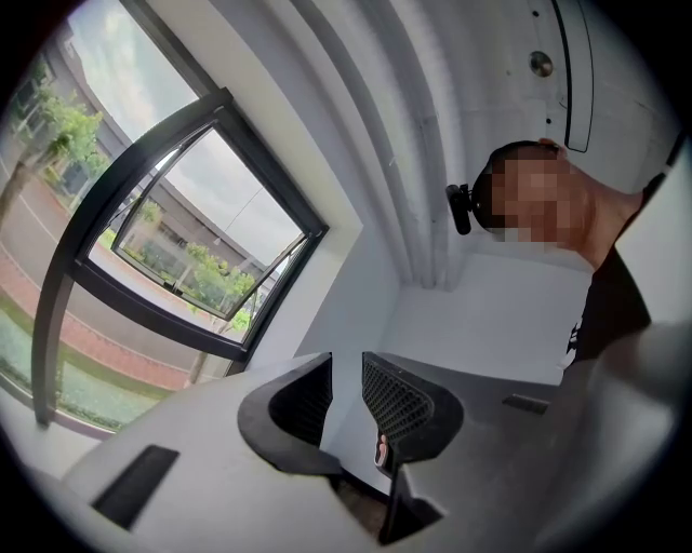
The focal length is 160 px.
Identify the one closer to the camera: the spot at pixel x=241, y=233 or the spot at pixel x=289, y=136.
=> spot at pixel x=289, y=136
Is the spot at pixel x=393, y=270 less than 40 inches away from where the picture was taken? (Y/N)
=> N
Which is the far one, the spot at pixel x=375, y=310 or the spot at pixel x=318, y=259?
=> spot at pixel x=375, y=310
